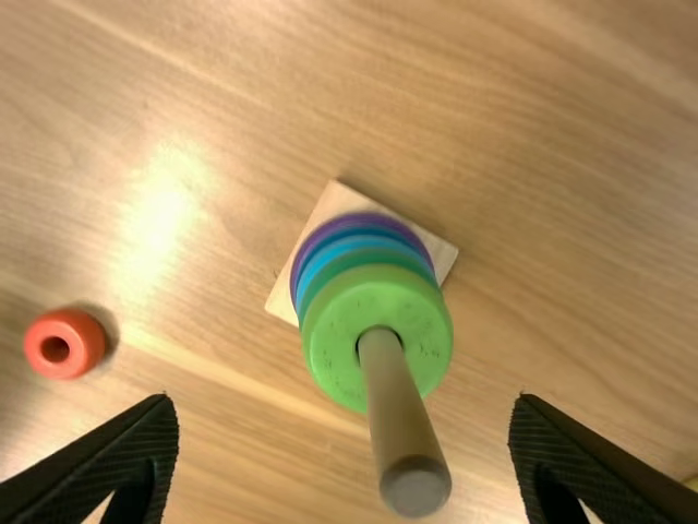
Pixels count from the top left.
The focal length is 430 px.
Straight-line distance, the upright round wooden peg seen at (x=407, y=438) to pixel (x=24, y=456), in meters?
Estimated: 0.314m.

Straight-line distance, pixel (x=340, y=231) to pixel (x=372, y=280), in meters?
Estimated: 0.064m.

Straight-line distance, pixel (x=361, y=473) to pixel (x=371, y=48), in meters?
Estimated: 0.270m.

